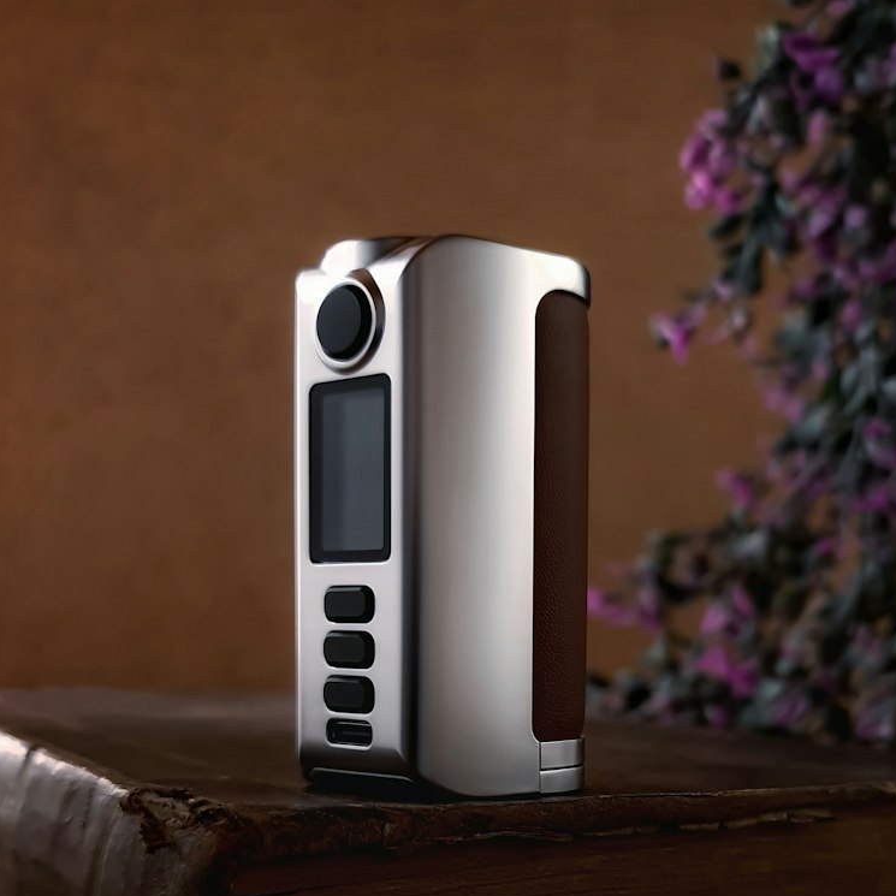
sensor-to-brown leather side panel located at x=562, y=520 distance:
31 cm.
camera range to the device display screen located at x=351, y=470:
30 cm.
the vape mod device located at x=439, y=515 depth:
29 cm.
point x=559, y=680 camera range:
31 cm.
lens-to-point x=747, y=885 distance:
32 cm.
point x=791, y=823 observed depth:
32 cm.
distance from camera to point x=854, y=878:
34 cm.
